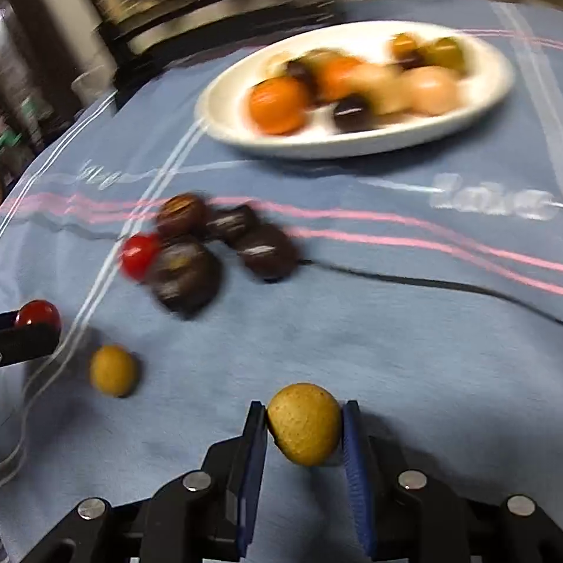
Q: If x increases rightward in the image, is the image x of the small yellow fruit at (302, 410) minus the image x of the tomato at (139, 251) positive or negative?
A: positive
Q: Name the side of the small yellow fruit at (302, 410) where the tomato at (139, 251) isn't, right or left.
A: right
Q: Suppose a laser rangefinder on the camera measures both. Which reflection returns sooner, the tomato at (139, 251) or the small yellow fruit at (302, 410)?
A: the small yellow fruit
